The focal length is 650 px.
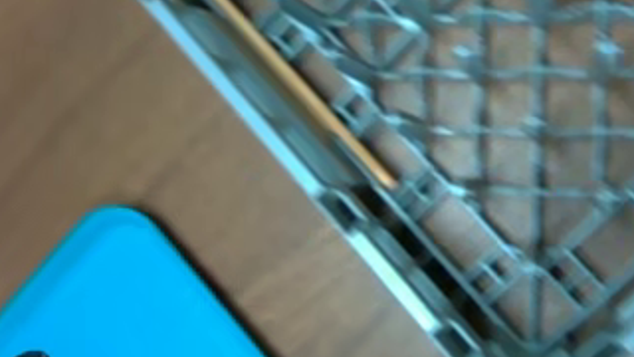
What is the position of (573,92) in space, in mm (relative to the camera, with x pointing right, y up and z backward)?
(163, 55, -394)

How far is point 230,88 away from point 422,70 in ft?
0.430

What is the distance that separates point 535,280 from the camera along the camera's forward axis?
39.4cm

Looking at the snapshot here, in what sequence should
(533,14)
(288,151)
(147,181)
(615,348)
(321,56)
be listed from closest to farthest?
(615,348) < (288,151) < (533,14) < (321,56) < (147,181)

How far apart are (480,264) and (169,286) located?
240 mm

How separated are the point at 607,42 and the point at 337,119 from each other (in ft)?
0.586

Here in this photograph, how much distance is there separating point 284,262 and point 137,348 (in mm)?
142

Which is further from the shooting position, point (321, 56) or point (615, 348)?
point (321, 56)

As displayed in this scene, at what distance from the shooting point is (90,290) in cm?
53.0

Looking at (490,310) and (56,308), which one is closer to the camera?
(490,310)

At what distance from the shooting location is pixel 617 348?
0.984ft

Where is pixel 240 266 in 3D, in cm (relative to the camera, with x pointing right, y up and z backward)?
(-5.5, -6.5, -48.5)

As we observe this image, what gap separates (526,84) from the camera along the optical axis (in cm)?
40.3

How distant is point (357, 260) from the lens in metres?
0.453

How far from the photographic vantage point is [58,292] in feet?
1.775

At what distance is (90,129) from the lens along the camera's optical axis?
1.749 ft

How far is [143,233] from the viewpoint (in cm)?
51.1

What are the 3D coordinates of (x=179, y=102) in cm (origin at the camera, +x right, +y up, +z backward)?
(-10.5, 5.9, -50.4)

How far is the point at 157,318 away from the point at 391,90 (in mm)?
251

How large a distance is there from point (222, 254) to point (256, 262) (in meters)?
0.028

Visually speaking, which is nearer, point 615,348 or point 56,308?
point 615,348

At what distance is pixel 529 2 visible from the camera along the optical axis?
39.9cm

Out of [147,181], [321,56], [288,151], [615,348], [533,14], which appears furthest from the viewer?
[147,181]
